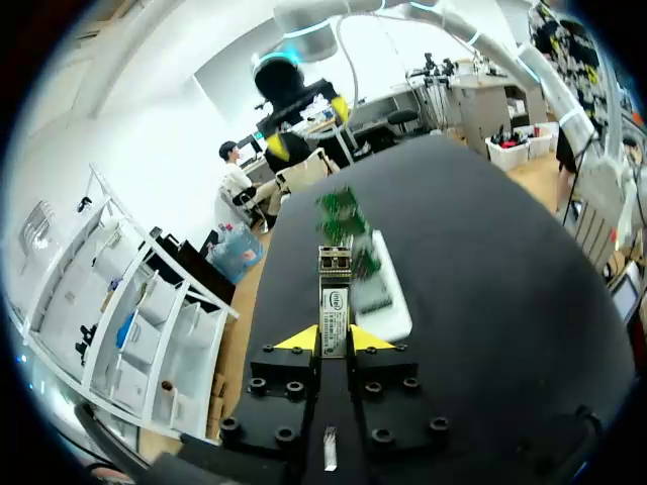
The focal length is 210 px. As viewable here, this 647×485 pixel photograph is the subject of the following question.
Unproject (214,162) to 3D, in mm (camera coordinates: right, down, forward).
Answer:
(-1774, -1271, 2645)

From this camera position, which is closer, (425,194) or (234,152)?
(425,194)

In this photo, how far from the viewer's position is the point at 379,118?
2.41 metres

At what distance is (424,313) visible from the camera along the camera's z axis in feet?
0.93

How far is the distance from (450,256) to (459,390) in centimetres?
22.0

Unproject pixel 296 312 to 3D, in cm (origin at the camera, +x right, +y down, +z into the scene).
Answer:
(-7.3, 13.0, 40.3)

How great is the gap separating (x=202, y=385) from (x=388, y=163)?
5.531 ft

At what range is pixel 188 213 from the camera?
203.5 centimetres

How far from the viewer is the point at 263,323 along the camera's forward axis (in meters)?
0.42

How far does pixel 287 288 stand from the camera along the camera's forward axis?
464mm

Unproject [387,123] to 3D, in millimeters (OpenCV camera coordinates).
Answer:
(709, -1615, 2388)

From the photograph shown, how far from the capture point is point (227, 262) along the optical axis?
195.3 cm

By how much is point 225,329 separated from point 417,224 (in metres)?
1.81

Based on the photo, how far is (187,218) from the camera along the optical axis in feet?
6.59

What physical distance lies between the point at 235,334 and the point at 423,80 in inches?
130.56

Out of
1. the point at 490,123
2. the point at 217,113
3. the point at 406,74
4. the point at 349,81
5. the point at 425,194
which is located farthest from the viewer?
the point at 217,113

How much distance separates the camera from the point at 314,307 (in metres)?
0.39

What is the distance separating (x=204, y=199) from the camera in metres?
2.34

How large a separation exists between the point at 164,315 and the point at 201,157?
2331 mm

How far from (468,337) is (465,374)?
2.02 inches

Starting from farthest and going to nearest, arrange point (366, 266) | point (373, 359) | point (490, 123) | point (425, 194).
point (490, 123), point (425, 194), point (366, 266), point (373, 359)

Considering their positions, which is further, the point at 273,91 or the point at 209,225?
the point at 209,225
